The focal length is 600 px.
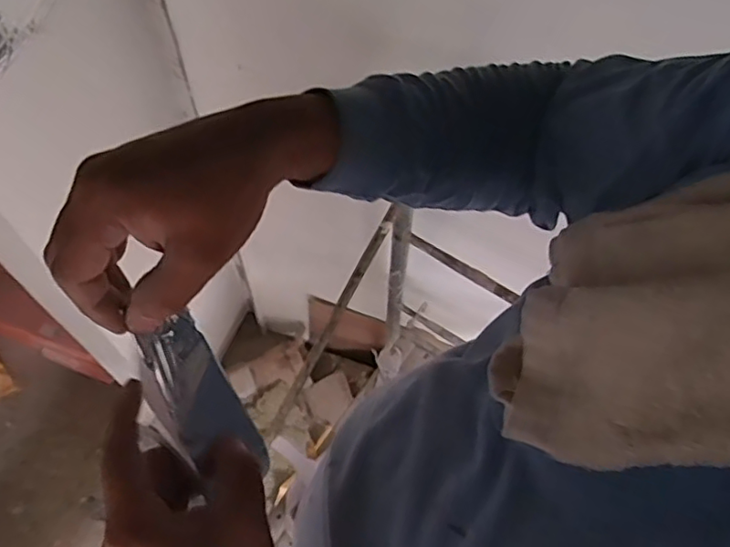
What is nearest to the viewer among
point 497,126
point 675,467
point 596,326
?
point 675,467

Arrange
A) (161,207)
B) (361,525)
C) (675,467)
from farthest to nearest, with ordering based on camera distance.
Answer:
(361,525) > (161,207) > (675,467)

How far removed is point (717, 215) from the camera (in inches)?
8.80

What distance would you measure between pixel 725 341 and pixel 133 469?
0.281 m

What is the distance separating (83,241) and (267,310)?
74.18 inches

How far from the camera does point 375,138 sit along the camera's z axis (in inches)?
13.76

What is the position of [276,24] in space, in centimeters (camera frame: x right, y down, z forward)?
(-15.8, -44.2, 105.9)

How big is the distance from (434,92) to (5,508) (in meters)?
2.219

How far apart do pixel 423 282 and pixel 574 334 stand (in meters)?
1.417

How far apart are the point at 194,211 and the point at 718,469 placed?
233mm

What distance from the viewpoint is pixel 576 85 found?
1.227 ft

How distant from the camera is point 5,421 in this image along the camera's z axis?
2075 mm

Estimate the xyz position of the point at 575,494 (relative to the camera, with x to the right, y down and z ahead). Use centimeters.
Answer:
(8.4, 8.9, 24.0)

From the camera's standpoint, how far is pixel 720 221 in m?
0.221

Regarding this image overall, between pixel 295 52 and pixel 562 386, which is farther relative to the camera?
pixel 295 52

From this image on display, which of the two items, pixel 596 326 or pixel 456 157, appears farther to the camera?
pixel 456 157

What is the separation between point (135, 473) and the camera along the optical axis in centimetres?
31.5

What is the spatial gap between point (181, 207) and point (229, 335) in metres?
2.059

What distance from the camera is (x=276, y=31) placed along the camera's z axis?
1076 millimetres

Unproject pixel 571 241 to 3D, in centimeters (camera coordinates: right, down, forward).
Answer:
(9.7, -1.5, 28.0)

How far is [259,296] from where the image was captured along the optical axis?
2036 millimetres

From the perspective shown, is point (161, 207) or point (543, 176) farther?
point (543, 176)

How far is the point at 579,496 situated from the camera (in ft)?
0.781
